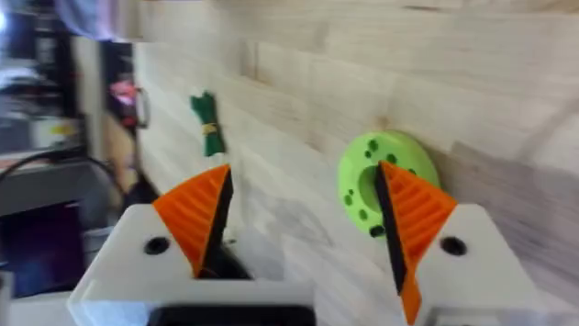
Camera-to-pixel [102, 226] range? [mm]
2213
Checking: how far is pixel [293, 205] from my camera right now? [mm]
395
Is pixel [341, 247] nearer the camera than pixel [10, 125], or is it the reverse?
pixel [341, 247]
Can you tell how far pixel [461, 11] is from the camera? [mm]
212
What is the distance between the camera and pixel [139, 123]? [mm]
914
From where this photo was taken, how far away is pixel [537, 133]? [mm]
192
